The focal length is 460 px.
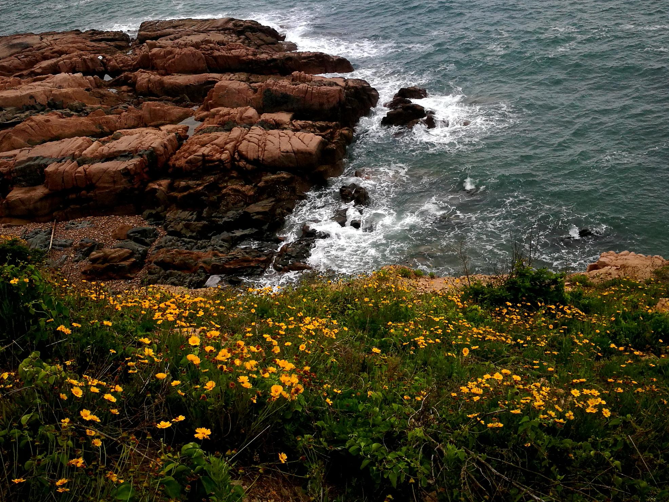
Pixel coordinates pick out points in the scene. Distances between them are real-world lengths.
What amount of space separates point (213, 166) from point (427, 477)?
19.0 meters

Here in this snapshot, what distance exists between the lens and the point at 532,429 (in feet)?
13.2

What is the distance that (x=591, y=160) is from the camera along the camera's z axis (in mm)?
20257

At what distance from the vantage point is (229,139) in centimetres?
2154

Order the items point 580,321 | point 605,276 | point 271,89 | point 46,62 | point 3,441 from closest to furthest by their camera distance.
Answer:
point 3,441 < point 580,321 < point 605,276 < point 271,89 < point 46,62

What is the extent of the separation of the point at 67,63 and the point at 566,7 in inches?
1399

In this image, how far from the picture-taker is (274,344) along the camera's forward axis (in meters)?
5.33

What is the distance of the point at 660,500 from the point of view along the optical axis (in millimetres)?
3494

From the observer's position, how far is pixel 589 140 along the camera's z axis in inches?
844

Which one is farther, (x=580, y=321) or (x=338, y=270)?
(x=338, y=270)

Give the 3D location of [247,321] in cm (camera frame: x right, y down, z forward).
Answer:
(-127, 103, 668)

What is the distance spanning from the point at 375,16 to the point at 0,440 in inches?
1680

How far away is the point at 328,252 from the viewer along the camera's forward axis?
17.9 meters

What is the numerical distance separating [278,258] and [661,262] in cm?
1253

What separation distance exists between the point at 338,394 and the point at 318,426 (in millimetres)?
506

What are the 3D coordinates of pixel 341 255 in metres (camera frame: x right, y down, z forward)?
(0.28, 0.17, 17.80)

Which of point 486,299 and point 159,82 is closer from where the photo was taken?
point 486,299

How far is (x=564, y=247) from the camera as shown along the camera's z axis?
54.5 feet

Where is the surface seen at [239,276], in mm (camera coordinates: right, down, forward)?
(-3473, 942, 16767)

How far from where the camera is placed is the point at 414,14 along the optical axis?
126 feet

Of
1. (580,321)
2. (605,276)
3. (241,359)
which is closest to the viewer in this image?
(241,359)

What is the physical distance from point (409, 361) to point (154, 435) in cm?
337

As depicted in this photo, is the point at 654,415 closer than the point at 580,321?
Yes
